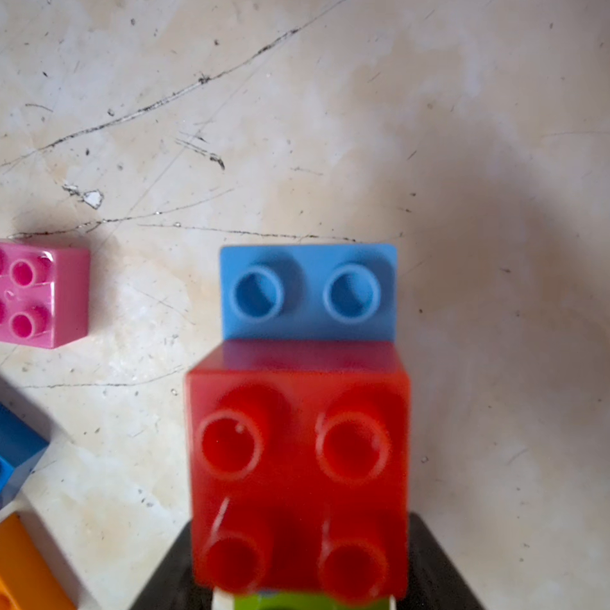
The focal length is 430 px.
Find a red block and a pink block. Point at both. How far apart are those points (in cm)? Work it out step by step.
Red block: at (295, 408), depth: about 6.2 cm
Pink block: at (25, 282), depth: about 14.3 cm
Difference across the image: about 9.2 cm
Depth difference = 14.3 - 6.2 = 8.1 cm
Straight-line distance = sqrt(difference across the image^2 + depth difference^2) = sqrt(9.2^2 + 8.1^2) = 12.3 cm
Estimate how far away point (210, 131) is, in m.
0.152
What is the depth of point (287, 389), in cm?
6.2
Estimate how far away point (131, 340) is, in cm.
16.5
